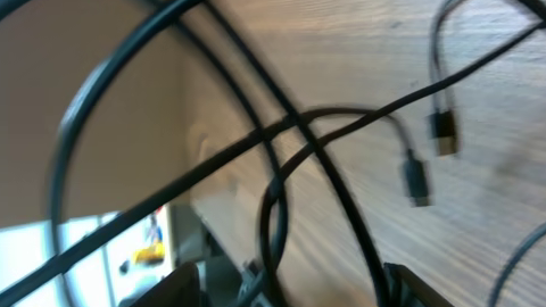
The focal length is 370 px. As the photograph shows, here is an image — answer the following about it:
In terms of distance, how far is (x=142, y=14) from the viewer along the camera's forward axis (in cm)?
79.7

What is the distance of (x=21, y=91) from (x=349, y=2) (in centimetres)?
72.3

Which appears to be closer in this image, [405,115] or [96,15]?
[405,115]

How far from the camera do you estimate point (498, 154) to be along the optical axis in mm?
207

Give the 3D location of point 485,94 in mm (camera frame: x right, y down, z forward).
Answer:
(126, -35, 209)

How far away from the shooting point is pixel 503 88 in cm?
19.9

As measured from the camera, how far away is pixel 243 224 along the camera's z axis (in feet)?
2.046

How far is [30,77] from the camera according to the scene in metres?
0.756

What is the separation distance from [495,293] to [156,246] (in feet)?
7.233

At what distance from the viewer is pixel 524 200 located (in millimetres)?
197

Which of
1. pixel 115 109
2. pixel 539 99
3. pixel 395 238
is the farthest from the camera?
pixel 115 109

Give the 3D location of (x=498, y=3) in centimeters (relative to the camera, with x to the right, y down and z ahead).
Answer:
(12.5, -8.3, 19.4)

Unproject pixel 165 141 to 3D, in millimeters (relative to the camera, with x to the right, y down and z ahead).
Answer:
(-253, -29, 891)

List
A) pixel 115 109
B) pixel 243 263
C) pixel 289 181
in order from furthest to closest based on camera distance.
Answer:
pixel 115 109, pixel 243 263, pixel 289 181

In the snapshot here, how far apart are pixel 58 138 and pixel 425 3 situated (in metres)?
0.797

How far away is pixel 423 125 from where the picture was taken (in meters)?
0.253

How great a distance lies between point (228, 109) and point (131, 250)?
184.2cm

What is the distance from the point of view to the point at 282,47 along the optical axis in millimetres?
417

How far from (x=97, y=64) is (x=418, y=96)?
729 millimetres

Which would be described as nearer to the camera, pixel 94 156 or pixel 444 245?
pixel 444 245

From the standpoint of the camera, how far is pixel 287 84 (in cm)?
42.0

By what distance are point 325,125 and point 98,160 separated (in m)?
0.654
